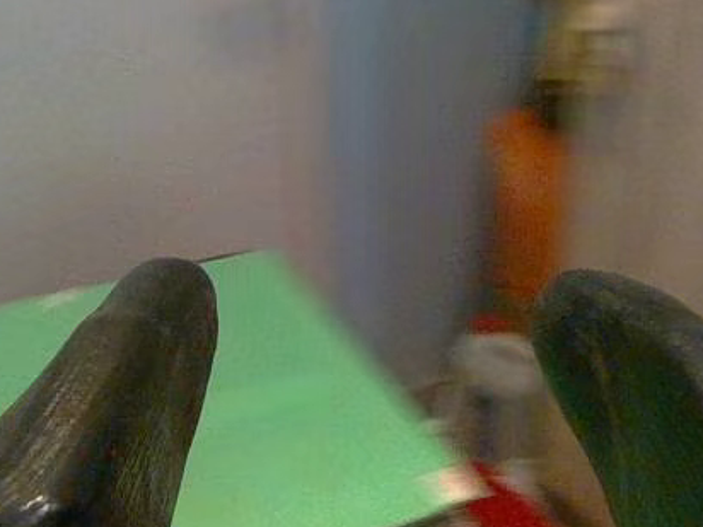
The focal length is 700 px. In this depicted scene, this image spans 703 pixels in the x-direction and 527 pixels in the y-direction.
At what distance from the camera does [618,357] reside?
8.3 cm

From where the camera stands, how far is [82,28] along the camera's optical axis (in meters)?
0.814

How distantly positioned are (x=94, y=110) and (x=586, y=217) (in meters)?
0.632

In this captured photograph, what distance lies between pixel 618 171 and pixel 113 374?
2.813 feet

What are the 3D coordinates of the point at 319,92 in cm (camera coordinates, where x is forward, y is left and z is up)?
(96.1, 4.4, 23.8)

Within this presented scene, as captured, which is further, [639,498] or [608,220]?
[608,220]

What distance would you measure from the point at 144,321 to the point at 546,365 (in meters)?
0.058

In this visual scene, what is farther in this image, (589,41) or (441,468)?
(589,41)

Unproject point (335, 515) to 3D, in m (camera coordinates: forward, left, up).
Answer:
(0.431, 0.010, -0.155)

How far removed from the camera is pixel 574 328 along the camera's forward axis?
94 mm

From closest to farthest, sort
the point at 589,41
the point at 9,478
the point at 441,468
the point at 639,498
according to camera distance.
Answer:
the point at 9,478, the point at 639,498, the point at 441,468, the point at 589,41

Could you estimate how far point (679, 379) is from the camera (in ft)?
0.235

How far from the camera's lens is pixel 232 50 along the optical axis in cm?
89.4

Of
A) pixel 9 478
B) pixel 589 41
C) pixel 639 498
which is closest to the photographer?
pixel 9 478

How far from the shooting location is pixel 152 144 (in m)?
0.887

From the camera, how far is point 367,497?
444mm

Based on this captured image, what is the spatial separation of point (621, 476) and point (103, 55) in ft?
2.844

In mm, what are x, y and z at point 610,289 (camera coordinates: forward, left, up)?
(90, -33, -3)

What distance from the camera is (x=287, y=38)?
918 millimetres

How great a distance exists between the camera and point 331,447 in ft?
1.599

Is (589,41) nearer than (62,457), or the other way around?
(62,457)

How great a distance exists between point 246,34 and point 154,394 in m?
0.888
